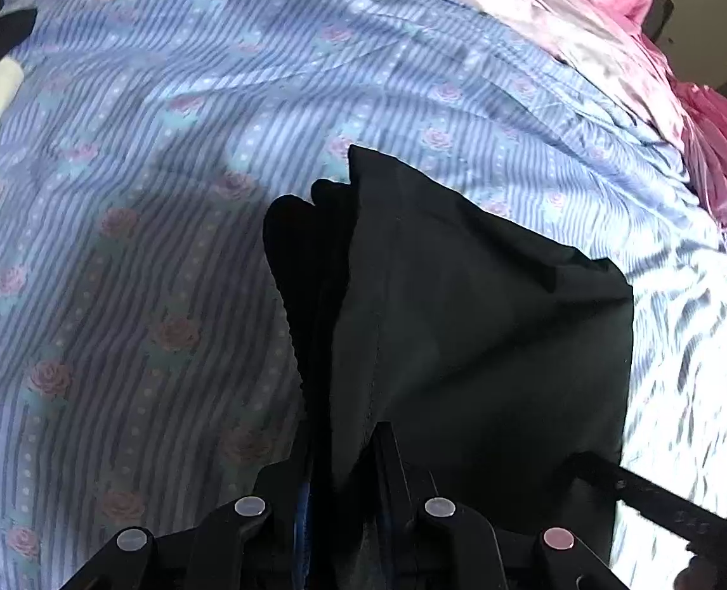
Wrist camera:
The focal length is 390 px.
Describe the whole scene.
A folded piece of black cloth is held up by black gripper fingers over a blue striped sheet with pink roses. Pink fabric is bunched at the top right, and another dark gripper-like part reaches in from the lower right. The light is brighter on the right side of the sheet.

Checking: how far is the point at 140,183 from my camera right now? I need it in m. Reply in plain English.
0.180 m, roughly.

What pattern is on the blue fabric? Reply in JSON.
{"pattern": "stripes with pink roses"}

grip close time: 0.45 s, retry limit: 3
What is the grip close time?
0.45 s

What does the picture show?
Black gripper fingers are at a folded black cloth on a blue striped, rose-patterned sheet.

